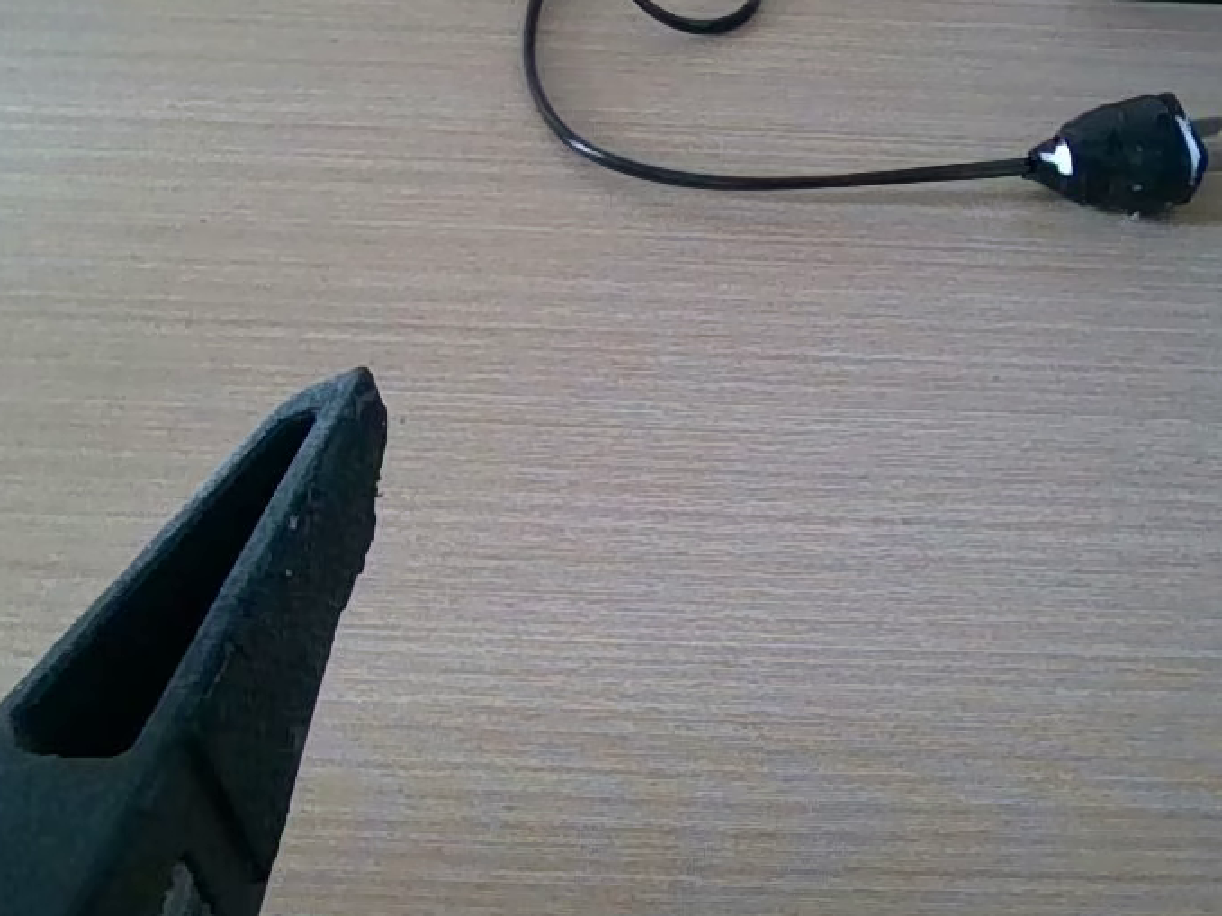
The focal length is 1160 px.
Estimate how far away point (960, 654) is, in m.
0.280
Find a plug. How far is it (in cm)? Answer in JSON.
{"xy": [1129, 157], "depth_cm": 34.5}
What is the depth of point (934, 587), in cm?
28.9
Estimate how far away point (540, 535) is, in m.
0.290
